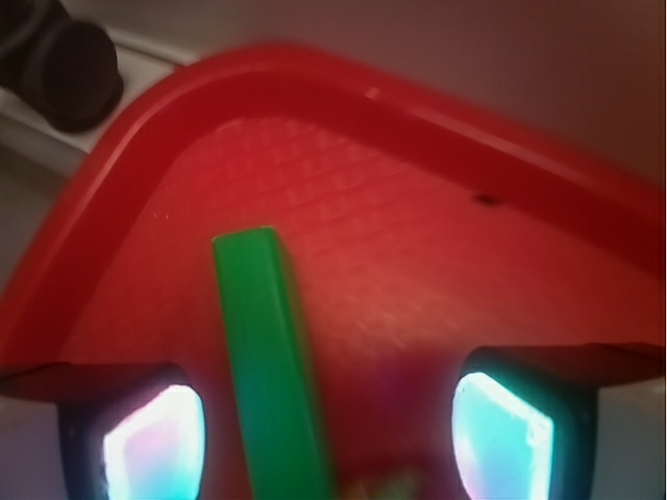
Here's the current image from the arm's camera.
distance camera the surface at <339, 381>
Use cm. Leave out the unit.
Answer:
11.6
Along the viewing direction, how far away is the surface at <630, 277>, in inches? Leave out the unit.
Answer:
4.7
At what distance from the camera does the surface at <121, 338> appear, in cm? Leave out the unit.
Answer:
12.2
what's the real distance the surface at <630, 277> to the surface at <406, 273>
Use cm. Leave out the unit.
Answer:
8.5
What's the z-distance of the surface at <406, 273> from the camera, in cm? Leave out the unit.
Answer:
12.4
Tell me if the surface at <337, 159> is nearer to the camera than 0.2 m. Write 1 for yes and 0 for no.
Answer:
1
